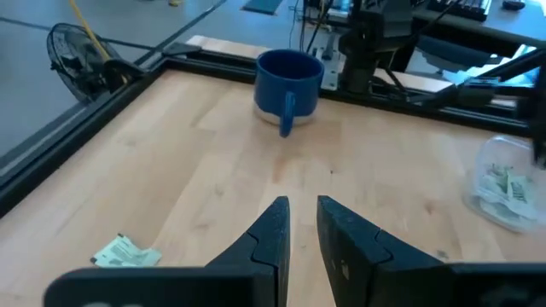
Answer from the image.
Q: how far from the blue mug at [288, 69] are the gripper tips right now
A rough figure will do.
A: 38 centimeters
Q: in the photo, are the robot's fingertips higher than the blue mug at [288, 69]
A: no
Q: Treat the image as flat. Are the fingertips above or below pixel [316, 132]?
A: below
